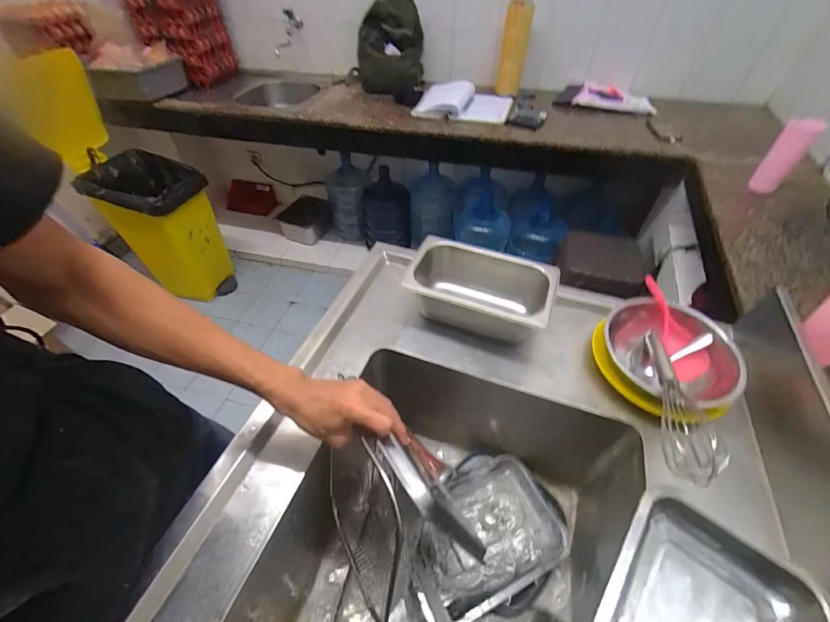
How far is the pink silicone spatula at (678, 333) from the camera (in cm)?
62.4
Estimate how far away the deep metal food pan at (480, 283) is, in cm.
67.4
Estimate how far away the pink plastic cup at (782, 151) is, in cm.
93.4
